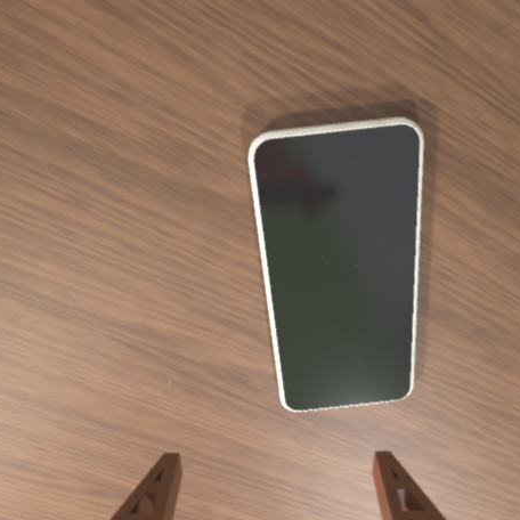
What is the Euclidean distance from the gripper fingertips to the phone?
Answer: Something like 11.0 centimetres.
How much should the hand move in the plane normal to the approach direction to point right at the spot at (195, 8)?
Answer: 3.0 centimetres left and 11.8 centimetres up should do it.
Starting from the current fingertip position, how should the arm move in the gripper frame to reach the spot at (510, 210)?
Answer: Move 11.2 centimetres right, 3.5 centimetres up and 11.5 centimetres forward.
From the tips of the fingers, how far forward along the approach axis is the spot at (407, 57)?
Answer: Close to 11.3 centimetres.
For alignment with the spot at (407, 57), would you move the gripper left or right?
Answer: Confirmed: right.
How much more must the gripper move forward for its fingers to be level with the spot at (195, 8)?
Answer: The spot at (195, 8): 11.0 centimetres.
